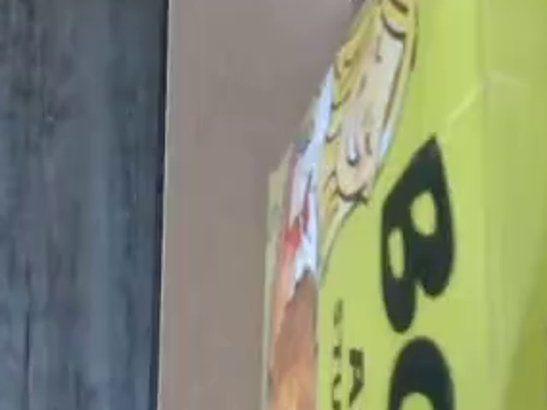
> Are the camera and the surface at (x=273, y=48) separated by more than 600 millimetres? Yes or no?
no
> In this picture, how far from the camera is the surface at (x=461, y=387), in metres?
approx. 0.120 metres
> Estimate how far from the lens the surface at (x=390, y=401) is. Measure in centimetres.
approx. 14.2 centimetres
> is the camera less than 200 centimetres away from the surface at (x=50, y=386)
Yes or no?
yes
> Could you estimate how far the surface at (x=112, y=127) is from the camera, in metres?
approx. 1.059 metres
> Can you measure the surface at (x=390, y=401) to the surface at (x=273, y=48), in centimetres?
approx. 16.2 centimetres
